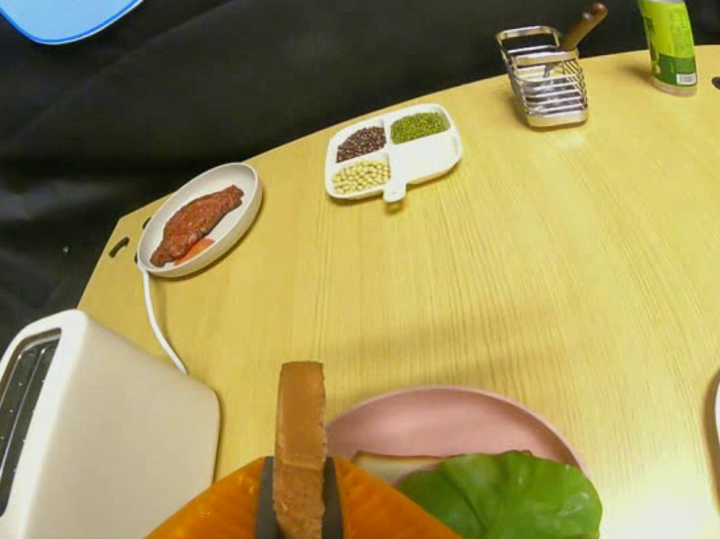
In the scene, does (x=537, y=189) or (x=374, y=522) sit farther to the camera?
(x=537, y=189)

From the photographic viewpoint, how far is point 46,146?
604 millimetres

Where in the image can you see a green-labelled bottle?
[665,25]

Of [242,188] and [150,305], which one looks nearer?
[150,305]

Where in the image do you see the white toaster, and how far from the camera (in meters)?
(83, 452), 0.180 meters

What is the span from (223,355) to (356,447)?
0.599ft

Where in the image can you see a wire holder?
[544,75]

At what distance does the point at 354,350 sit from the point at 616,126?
39.2 cm

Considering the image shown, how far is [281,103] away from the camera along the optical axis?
2.020 feet

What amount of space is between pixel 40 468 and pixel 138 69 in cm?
63.2

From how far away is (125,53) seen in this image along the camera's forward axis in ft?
1.65

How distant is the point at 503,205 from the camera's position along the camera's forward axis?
1.247 ft

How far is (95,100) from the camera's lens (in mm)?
558

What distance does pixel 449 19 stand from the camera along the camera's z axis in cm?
51.6

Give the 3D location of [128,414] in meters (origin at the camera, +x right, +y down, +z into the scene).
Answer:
(-0.141, 0.102, 0.224)

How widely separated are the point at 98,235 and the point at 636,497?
97.8cm

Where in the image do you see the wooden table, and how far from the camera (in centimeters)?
[570,249], 31.9 centimeters

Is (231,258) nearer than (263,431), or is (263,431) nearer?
(263,431)

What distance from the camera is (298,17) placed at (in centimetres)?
50.4

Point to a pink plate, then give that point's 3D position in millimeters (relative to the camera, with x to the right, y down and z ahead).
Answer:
[452, 420], at (60, 107, 251)

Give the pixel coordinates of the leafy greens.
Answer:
[511,512]

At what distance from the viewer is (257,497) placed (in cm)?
10.5

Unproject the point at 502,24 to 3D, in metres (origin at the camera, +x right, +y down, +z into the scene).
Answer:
(0.224, -0.419, 0.520)
